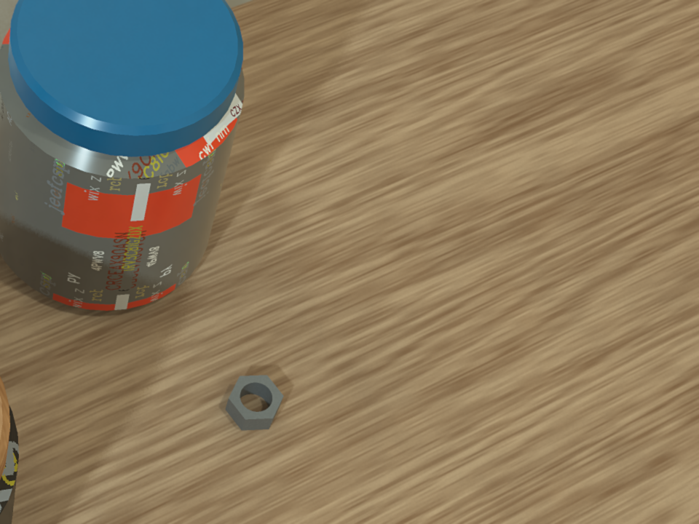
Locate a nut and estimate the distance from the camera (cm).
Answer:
(261, 390), 61.6 cm

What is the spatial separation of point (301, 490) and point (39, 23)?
17.4 cm

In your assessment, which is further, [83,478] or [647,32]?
[647,32]

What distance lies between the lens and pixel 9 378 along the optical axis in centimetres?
60.5

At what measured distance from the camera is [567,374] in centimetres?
64.8

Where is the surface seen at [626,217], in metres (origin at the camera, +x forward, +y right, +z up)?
(0.689, 0.103, 0.017)

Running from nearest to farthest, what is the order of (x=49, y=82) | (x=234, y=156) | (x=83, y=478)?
(x=49, y=82) → (x=83, y=478) → (x=234, y=156)

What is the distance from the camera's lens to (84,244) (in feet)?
1.913

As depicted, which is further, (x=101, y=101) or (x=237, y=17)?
(x=237, y=17)

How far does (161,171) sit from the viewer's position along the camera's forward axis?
0.554m

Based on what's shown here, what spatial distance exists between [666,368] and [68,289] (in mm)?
213

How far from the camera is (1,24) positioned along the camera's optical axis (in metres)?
1.184

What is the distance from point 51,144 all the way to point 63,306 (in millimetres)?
89

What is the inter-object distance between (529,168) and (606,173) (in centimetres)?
3.0

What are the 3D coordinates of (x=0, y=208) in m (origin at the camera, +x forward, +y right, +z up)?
(0.601, -0.114, 0.017)

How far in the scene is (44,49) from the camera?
545mm

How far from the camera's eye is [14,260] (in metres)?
0.613

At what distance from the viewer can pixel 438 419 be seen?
24.73 inches
